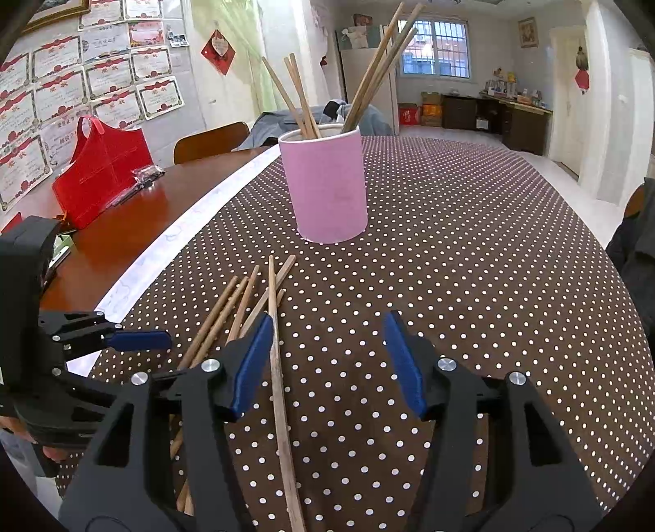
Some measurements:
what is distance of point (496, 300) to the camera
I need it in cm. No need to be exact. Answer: About 18 centimetres
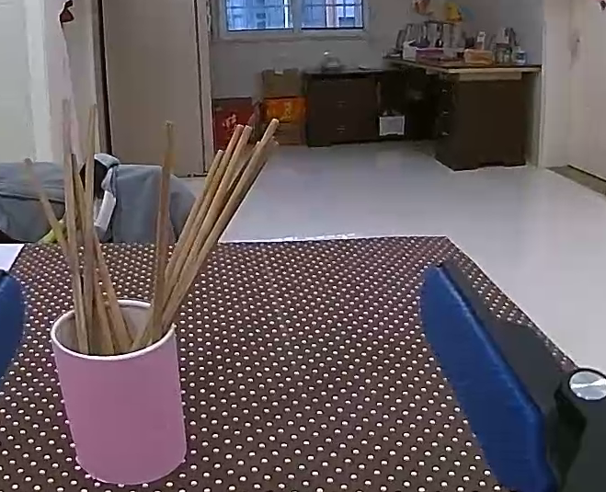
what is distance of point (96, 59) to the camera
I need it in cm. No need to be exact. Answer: About 333 centimetres
